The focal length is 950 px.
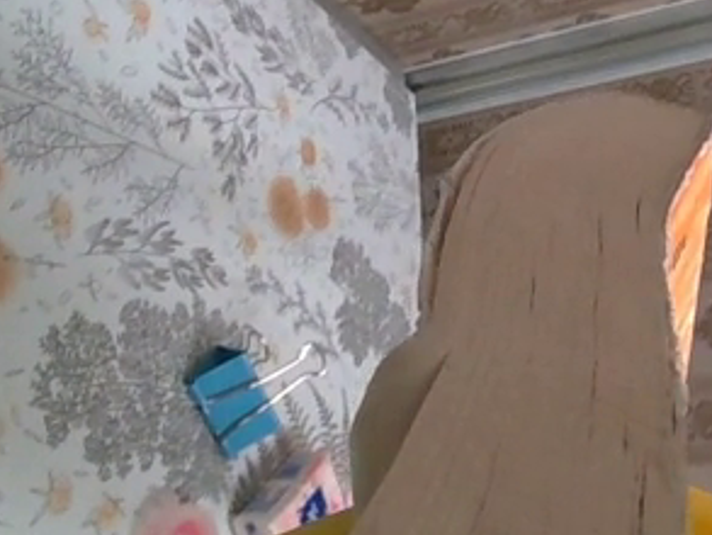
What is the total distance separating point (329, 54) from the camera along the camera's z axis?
0.697 metres

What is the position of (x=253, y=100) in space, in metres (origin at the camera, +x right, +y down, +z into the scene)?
(-0.061, -0.103, 0.593)

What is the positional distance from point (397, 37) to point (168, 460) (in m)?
0.470

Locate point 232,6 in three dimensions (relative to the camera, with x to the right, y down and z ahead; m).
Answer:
(-0.075, -0.160, 0.585)

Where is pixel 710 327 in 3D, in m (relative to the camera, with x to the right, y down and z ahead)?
(0.282, 0.048, 0.728)

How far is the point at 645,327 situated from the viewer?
0.071m

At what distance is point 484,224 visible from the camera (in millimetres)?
80

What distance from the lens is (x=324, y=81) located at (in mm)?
682

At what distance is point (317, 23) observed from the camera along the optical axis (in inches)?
27.08

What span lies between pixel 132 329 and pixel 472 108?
0.485m

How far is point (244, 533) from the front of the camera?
1.664 ft

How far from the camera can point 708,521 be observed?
76 millimetres

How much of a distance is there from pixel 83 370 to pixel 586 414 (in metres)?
0.393

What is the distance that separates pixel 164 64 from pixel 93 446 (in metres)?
0.203

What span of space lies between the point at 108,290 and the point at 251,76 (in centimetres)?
19.5

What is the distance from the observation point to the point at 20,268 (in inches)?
16.20

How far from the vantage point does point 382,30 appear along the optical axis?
2.650 feet

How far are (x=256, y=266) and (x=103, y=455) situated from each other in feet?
0.535
